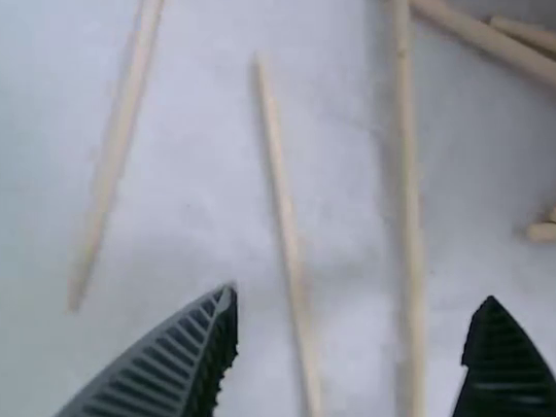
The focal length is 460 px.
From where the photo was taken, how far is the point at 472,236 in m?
0.157

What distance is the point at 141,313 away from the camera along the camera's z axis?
0.179m

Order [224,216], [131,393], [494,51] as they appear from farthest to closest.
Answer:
1. [224,216]
2. [494,51]
3. [131,393]

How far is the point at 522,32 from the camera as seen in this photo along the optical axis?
0.145 m

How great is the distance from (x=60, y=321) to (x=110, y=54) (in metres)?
0.106

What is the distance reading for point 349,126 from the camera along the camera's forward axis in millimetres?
156

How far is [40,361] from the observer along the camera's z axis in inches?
7.47

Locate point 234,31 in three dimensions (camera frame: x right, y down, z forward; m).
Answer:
(-0.015, -0.060, 0.157)

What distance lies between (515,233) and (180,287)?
0.118 m

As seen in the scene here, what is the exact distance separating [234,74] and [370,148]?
5.3 cm

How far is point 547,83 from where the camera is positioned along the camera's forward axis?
14.6cm

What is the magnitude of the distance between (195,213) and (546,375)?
118mm

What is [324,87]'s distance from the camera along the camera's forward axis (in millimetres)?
156

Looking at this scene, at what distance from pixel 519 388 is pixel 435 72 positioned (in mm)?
99

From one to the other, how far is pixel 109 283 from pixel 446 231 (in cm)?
12.5

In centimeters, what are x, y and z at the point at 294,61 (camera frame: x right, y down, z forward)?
(0.6, -4.9, 15.6)

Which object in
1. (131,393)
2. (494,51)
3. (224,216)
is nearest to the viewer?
(131,393)

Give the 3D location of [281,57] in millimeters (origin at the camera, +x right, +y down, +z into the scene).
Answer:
(1, -51, 156)

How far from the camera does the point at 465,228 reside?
6.16 inches

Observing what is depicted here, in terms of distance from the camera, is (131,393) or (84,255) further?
(84,255)

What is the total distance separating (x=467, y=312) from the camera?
16.1cm

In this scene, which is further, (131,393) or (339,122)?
(339,122)
